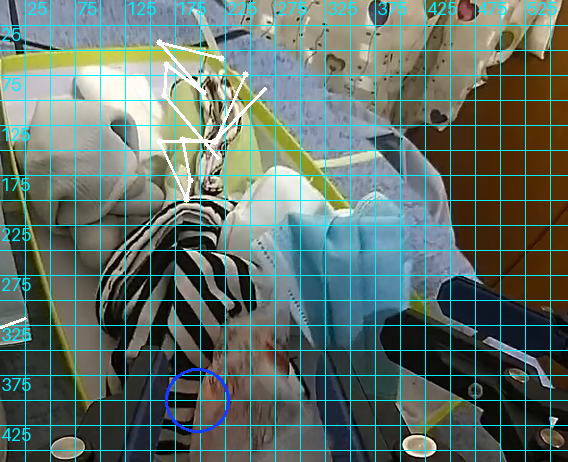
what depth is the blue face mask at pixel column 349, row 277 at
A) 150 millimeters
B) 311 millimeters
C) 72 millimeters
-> A) 150 millimeters
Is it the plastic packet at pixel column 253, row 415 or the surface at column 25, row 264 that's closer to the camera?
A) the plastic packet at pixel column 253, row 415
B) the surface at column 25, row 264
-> A) the plastic packet at pixel column 253, row 415
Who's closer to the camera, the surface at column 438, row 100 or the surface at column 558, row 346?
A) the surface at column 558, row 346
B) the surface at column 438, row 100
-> A) the surface at column 558, row 346
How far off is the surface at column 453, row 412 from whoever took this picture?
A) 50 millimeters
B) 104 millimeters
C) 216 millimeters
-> C) 216 millimeters
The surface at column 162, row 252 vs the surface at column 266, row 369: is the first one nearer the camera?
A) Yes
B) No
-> B) No
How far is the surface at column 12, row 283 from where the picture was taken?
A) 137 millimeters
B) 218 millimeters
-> A) 137 millimeters
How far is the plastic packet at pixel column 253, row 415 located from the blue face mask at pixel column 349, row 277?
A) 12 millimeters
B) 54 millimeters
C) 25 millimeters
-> B) 54 millimeters
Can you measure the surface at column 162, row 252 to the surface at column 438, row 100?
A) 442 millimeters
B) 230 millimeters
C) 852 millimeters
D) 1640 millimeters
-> C) 852 millimeters
